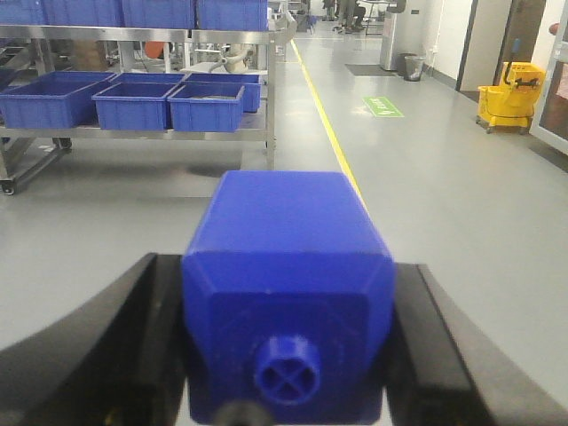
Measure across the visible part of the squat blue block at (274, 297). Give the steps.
True size ≈ 4.2 cm
Endpoints: (183, 297), (393, 297)
Size in the image = 393 - 183 = 210 px
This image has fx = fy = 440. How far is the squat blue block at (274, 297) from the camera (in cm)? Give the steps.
Depth = focal length * true size / size in the image = 440 * 4.2 / 210 = 8.8 cm
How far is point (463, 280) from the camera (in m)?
1.778
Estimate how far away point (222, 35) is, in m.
2.163
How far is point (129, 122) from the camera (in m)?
2.293
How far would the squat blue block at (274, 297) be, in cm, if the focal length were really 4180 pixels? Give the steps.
Depth = focal length * true size / size in the image = 4180 * 4.2 / 210 = 83.6 cm
